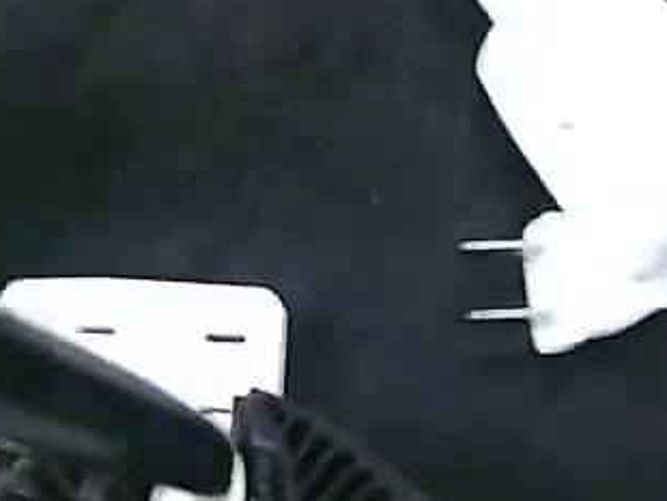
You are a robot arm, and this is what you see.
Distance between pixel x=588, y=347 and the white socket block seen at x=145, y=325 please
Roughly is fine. about 3 inches
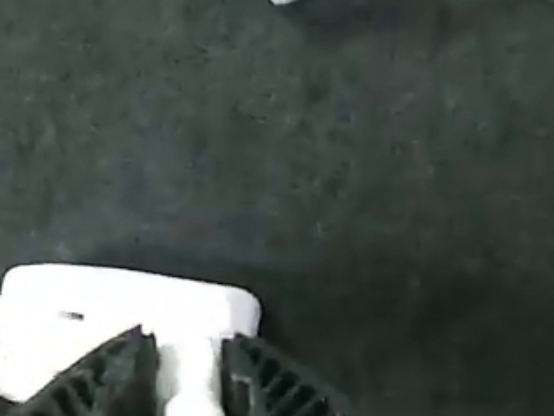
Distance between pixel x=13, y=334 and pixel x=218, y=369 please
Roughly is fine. about 2 inches
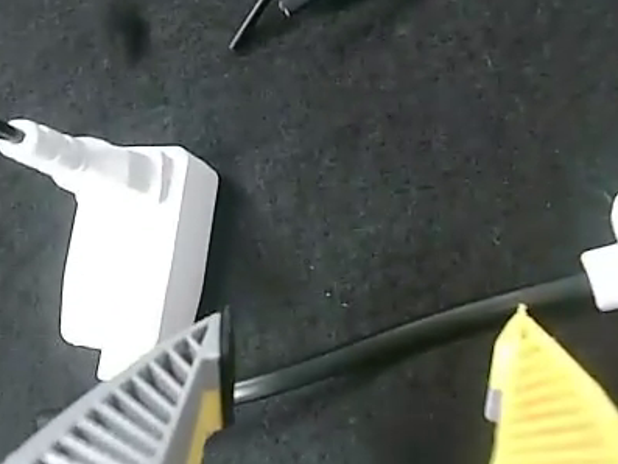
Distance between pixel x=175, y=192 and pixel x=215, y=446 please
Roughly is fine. about 2 inches
